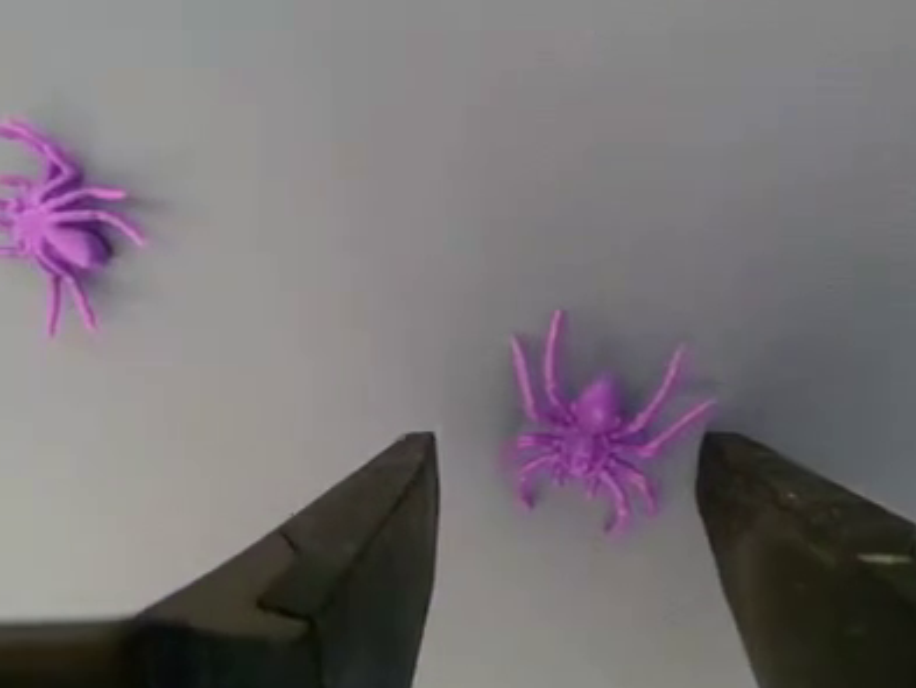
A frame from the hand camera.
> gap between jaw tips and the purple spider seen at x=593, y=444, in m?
About 0.004 m
